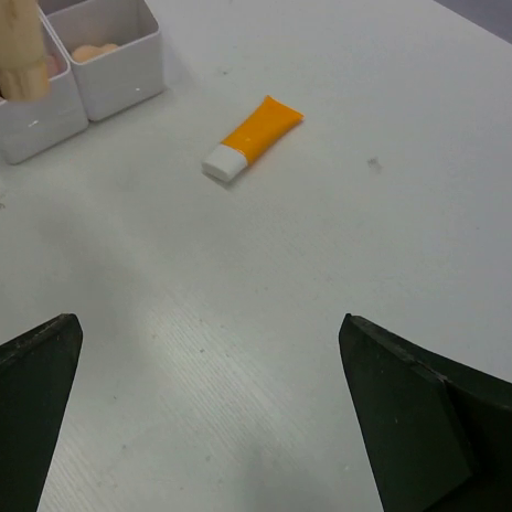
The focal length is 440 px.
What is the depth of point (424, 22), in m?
0.510
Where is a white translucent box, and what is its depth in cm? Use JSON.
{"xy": [28, 127], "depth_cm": 39.6}
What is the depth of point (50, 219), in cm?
39.3
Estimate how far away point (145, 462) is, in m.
0.300
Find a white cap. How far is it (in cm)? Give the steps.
Location: (224, 162)
Edges: (212, 175), (236, 151)
Size in the image = √((236 − 212)² + (175 − 151)²) = 34 px
Real size ≈ 3.1 cm
Distance = focal length × real size / size in the image = 440 × 3.1 / 34 = 40.1 cm
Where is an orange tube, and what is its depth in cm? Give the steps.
Location: (273, 120)
Edges: (238, 128), (262, 152)
Size in the image = √((262 − 238)² + (152 − 128)²) = 34 px
Real size ≈ 3.3 cm
Distance = focal length × real size / size in the image = 440 × 3.3 / 34 = 42.7 cm
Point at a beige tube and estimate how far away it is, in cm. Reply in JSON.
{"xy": [6, 24], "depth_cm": 22.5}
